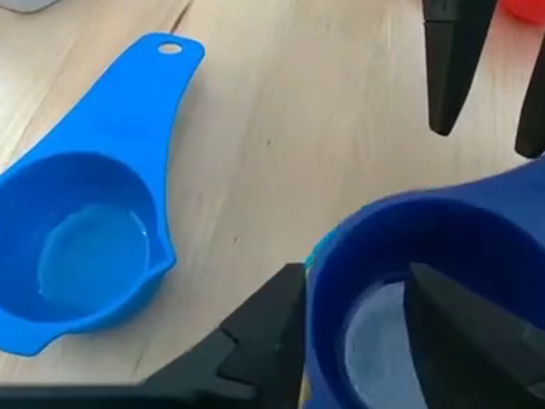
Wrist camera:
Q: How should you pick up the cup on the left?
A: Grip it gently by its handle and keep it level as you lift.
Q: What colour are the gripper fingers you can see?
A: The gripper fingers are black.
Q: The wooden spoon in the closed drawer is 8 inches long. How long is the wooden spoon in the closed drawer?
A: The wooden spoon is 8 inches long.
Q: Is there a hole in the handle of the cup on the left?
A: Yes, there is a hole near the end of its handle.
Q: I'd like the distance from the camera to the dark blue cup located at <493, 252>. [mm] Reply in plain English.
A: 147 millimetres, roughly.
